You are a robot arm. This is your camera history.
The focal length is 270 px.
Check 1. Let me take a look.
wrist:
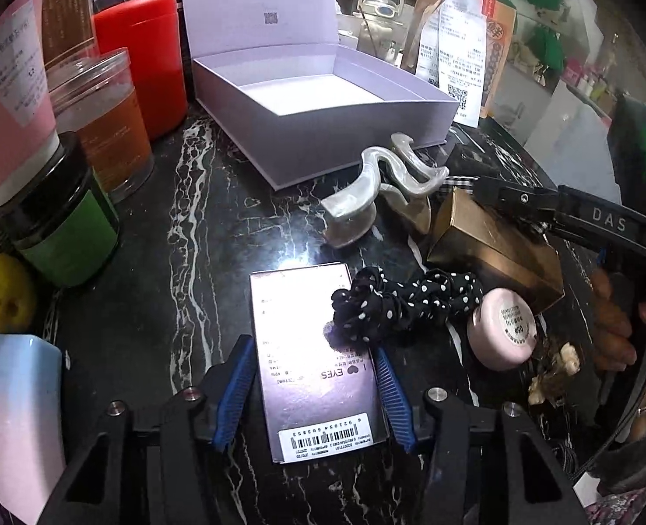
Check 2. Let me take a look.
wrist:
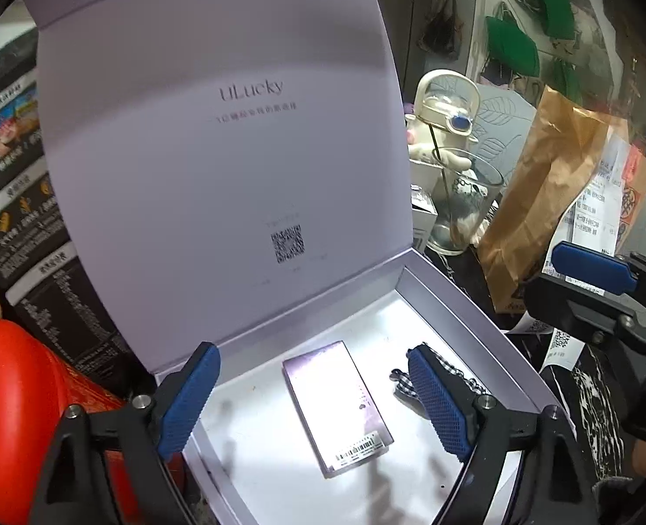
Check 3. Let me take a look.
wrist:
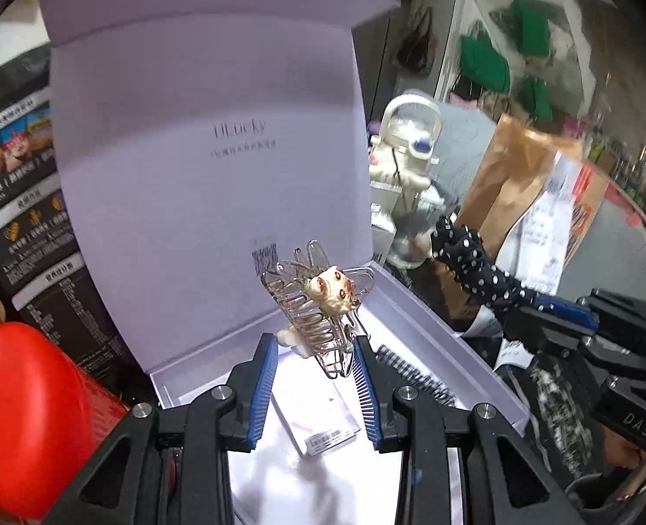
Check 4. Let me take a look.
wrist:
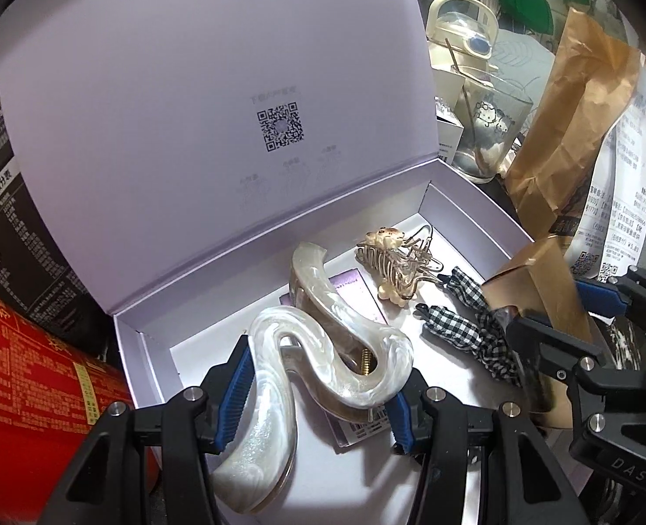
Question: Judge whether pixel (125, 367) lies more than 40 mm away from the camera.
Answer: yes

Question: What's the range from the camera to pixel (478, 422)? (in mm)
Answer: 63

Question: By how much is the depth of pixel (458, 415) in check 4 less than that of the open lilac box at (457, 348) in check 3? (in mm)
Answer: 147

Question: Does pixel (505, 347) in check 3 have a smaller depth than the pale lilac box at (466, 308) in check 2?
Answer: no

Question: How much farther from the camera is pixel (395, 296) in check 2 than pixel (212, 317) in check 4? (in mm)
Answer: 105

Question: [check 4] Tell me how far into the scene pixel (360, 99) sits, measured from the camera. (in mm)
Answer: 117

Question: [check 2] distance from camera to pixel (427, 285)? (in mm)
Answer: 220

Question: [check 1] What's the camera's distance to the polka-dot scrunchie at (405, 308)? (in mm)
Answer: 114

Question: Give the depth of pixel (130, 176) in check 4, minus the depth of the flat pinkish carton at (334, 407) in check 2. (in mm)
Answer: -85

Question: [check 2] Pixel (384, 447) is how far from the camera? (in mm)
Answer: 146

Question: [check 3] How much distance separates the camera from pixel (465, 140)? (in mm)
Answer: 565

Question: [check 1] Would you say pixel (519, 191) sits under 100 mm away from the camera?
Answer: no

